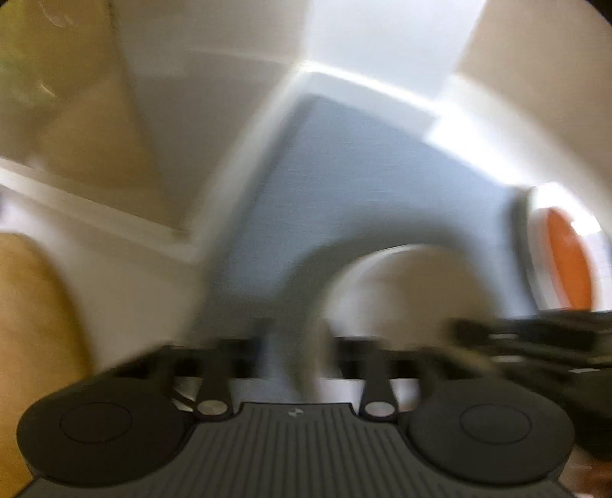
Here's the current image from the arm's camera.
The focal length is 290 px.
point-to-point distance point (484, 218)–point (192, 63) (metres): 0.27
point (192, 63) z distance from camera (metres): 0.09
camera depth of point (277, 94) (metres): 0.20
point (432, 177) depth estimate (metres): 0.24
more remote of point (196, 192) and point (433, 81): point (433, 81)
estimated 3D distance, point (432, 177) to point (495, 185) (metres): 0.09
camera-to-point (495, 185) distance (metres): 0.25
